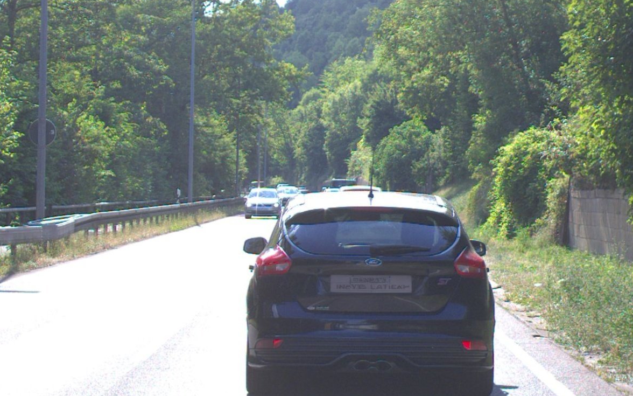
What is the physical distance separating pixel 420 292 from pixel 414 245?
318 mm

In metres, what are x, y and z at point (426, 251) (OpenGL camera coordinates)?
(0.75, -0.36, -12.57)

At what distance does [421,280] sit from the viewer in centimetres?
1246

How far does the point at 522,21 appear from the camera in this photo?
62.3m

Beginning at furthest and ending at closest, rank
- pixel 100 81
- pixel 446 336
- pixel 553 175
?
pixel 100 81
pixel 553 175
pixel 446 336

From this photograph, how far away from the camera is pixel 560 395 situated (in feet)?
44.2

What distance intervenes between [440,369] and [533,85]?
163 feet

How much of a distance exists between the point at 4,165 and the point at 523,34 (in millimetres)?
22382

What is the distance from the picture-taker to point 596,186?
37.2m

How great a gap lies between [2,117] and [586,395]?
3322 cm

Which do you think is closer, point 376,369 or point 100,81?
point 376,369

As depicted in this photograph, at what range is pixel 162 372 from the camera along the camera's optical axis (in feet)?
48.8

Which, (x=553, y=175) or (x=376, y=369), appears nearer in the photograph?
(x=376, y=369)

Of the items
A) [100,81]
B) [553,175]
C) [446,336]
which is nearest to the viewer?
[446,336]

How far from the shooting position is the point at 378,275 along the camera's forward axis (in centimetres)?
1234

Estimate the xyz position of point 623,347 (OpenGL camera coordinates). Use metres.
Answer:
(2.86, -1.39, -17.11)

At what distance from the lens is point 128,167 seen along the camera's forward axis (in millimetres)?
70846

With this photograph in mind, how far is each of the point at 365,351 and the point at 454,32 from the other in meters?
50.5

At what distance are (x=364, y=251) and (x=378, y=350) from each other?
67 cm

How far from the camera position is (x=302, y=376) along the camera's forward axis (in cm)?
1273

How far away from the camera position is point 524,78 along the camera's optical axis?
61.6 m

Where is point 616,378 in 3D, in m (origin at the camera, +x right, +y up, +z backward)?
(2.40, -1.43, -14.70)
